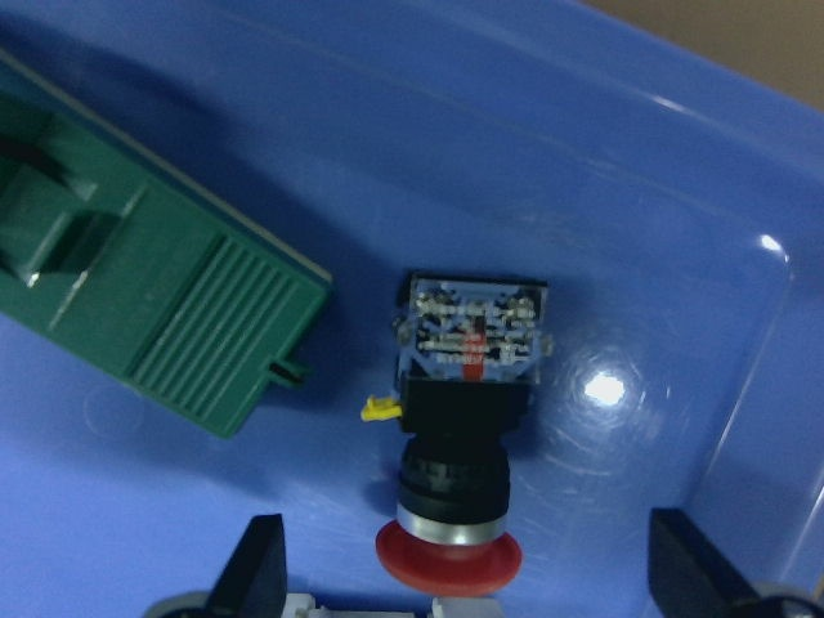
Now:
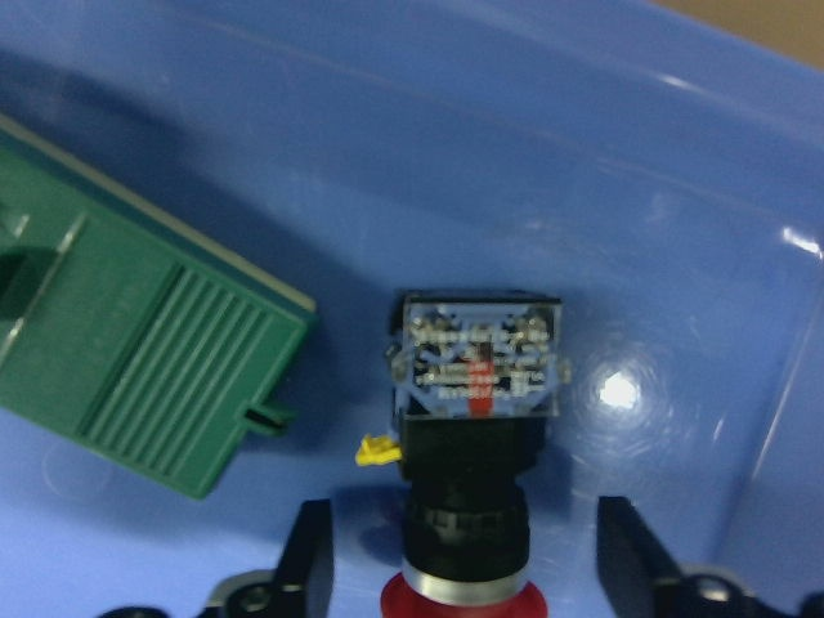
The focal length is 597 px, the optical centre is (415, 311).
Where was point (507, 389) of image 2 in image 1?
[497, 358]
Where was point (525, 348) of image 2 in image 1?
[514, 323]
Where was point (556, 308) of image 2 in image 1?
[543, 290]
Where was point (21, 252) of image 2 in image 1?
[88, 215]
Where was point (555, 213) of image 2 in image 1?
[550, 208]
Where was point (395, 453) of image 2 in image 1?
[396, 411]
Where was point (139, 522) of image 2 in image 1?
[166, 461]
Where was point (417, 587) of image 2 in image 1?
[409, 528]
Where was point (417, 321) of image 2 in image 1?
[422, 295]
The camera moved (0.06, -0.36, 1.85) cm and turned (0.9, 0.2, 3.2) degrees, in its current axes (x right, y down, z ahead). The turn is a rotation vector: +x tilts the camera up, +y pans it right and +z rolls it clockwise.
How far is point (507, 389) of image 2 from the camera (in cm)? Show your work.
Same point in image 1: (497, 358)
Lens distortion: small
Corrected for the turn = (497, 358) rotated by (-0.9, -0.2, -3.2) degrees = (498, 363)
Disparity in y = 363 − 389 = -26 px
Pixels from centre = 363 − 311 = 52 px
Depth = (focal length × move down − pixels from centre × move ahead) / disparity = (597 × (-0.36) − 52 × 1.85) / (-26) = (-214.92 − 96.2) / (-26) = -311.12 / (-26) = 12.0 cm
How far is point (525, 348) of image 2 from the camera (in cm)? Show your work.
Same point in image 1: (514, 323)
Lens distortion: small
Corrected for the turn = (514, 323) rotated by (-0.9, -0.2, -3.2) degrees = (513, 327)
Disparity in y = 327 − 348 = -21 px
Pixels from centre = 327 − 311 = 16 px
Depth = (focal length × move down − pixels from centre × move ahead) / disparity = (597 × (-0.36) − 16 × 1.85) / (-21) = (-214.92 − 29.6) / (-21) = -244.52 / (-21) = 11.6 cm
